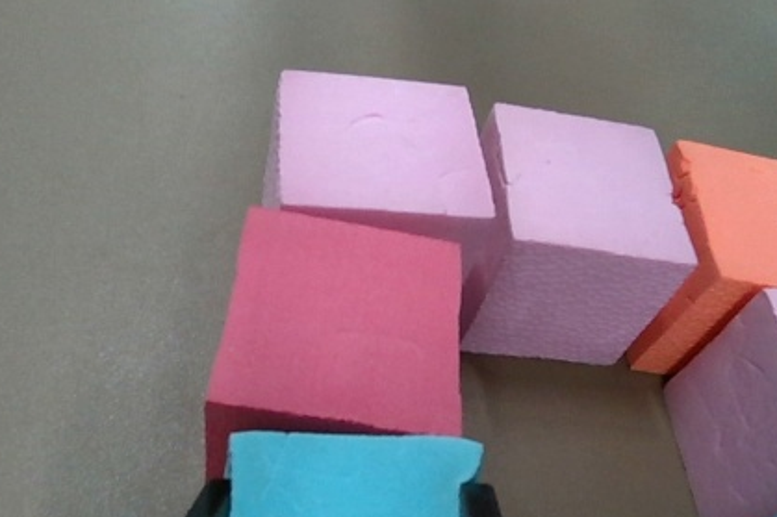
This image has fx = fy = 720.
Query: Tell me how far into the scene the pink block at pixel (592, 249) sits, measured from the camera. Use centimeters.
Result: Approximately 20.9 centimeters.
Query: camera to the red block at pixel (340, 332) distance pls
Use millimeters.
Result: 174 millimeters or so.
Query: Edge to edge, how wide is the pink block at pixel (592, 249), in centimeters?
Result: I'd say 6.1 centimeters.
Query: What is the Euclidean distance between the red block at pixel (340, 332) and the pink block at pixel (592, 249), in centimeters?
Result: Around 8.2 centimeters, point to point.
